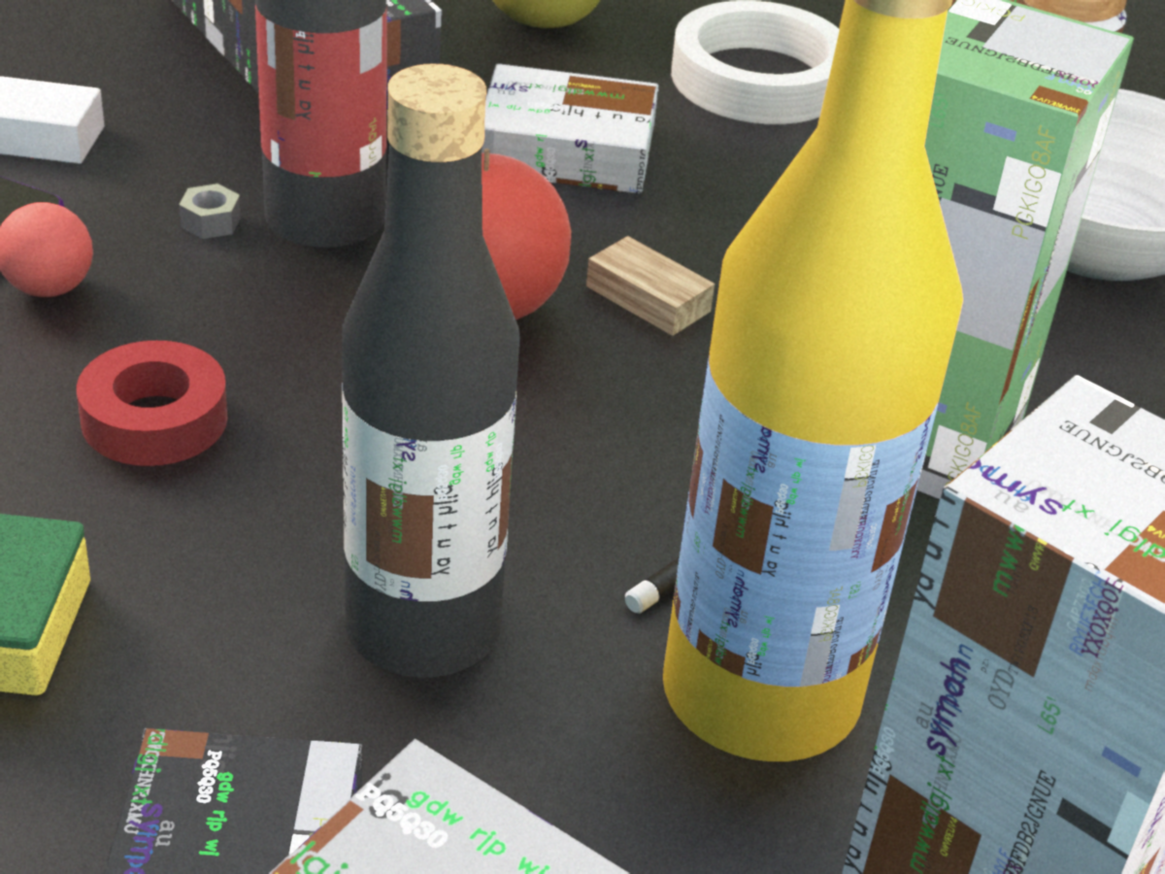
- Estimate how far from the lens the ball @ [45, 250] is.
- 32.6 in.
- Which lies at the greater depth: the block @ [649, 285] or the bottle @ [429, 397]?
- The block.
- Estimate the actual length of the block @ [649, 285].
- 2.3 in.
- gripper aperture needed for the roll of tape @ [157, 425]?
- 2.4 in.
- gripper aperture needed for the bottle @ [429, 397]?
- 2.3 in.
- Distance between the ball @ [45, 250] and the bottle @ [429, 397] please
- 11.8 in.
